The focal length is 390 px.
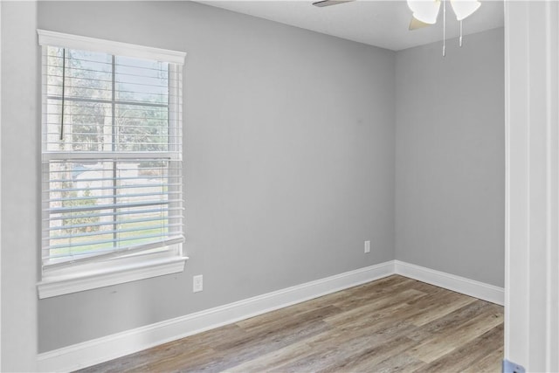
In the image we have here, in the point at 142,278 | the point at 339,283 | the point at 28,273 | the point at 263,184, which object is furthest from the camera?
the point at 339,283

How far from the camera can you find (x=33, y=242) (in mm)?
452

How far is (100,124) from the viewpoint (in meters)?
2.53

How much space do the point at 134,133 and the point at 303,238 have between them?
177cm

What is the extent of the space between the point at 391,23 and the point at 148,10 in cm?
200

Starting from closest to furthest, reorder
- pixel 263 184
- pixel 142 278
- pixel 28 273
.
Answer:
pixel 28 273 → pixel 142 278 → pixel 263 184

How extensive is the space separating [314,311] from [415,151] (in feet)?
6.73

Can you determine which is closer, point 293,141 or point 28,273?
point 28,273

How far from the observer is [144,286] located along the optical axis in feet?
8.94

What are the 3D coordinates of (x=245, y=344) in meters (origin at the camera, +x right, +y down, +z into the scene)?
(-0.24, 1.13, 2.79)

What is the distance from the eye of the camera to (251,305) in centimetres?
329

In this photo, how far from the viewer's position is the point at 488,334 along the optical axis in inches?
117

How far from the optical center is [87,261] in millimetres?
2494

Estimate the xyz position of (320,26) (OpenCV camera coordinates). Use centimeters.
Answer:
(36, -142, 345)

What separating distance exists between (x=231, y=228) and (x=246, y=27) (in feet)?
5.32

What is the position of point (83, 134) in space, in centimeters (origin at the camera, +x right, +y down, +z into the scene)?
(-124, -33, 246)

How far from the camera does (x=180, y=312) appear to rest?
2906 millimetres

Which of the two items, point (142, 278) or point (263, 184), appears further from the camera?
point (263, 184)

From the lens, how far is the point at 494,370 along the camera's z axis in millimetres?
2451

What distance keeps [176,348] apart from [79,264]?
0.89m

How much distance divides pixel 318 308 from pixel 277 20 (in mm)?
2511

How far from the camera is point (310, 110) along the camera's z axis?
361cm

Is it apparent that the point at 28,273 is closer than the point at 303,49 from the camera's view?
Yes
